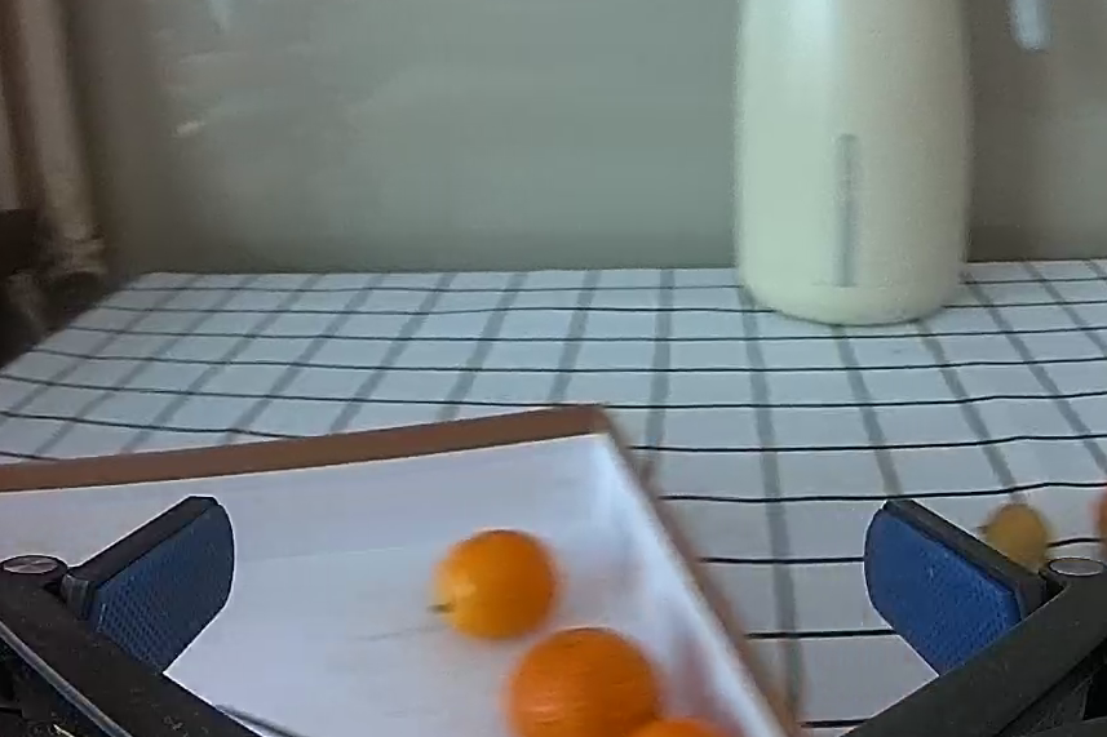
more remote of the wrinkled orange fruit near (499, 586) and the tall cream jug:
The tall cream jug.
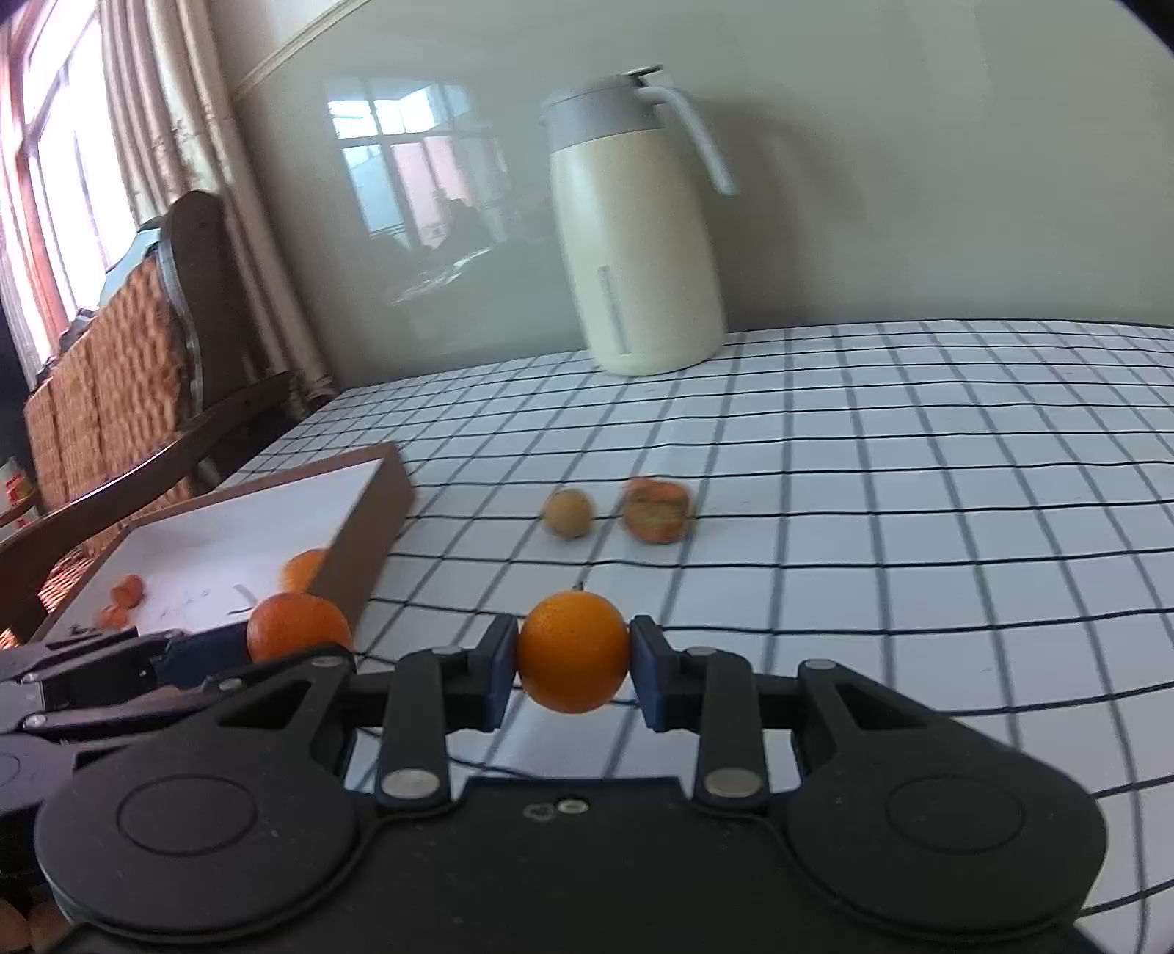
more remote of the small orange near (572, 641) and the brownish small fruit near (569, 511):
The brownish small fruit.
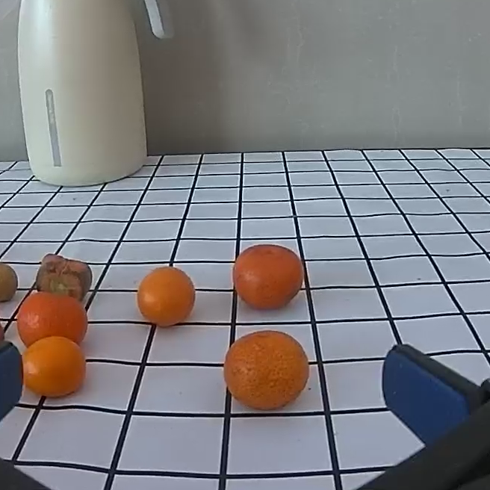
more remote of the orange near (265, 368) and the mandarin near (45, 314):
The mandarin.
